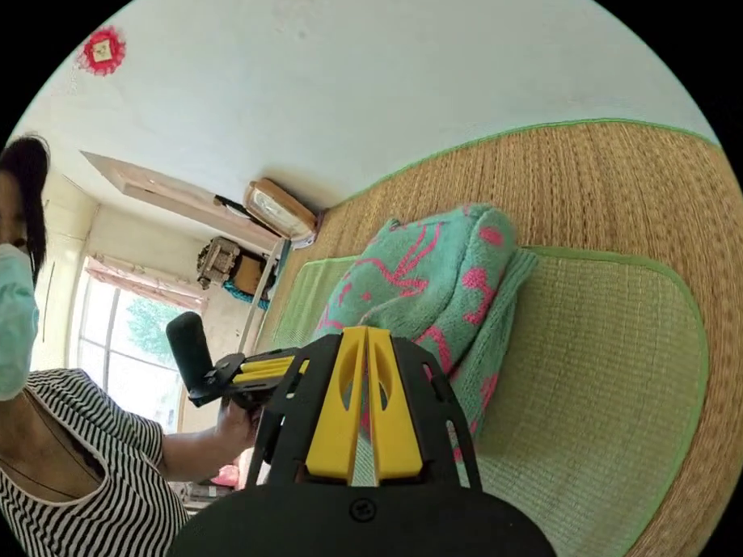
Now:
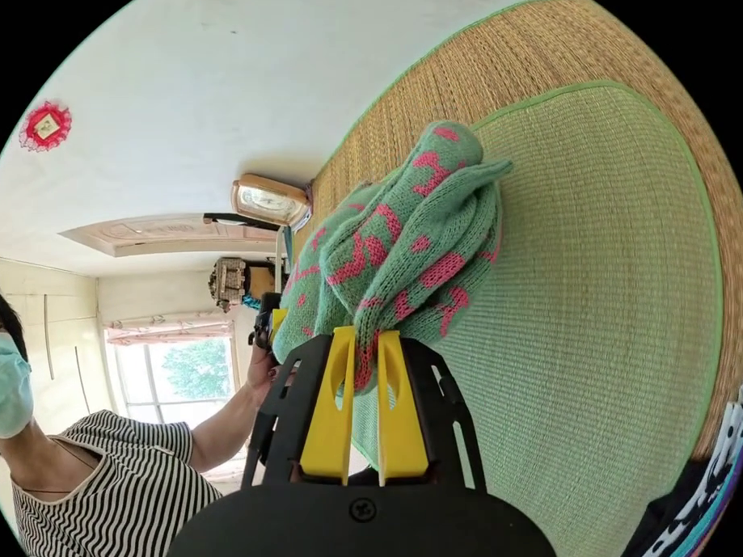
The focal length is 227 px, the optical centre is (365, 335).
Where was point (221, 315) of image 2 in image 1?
[198, 290]
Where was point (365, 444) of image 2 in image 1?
hidden
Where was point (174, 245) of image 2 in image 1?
[180, 207]
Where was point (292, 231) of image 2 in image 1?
[291, 246]
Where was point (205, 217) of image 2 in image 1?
[216, 198]
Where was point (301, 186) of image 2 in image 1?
[313, 210]
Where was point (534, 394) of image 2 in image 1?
hidden
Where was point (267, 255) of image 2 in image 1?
[263, 251]
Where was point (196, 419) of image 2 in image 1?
[141, 380]
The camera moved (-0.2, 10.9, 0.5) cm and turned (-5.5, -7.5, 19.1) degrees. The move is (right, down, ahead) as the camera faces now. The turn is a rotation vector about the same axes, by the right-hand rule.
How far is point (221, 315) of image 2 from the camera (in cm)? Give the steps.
In image 1: (198, 290)
Lens distortion: too large to triangulate
Depth by eye ≈ 251.6 cm
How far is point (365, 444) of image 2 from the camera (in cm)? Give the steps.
In image 1: hidden, so can't triangulate
Depth by eye ≈ 51.6 cm
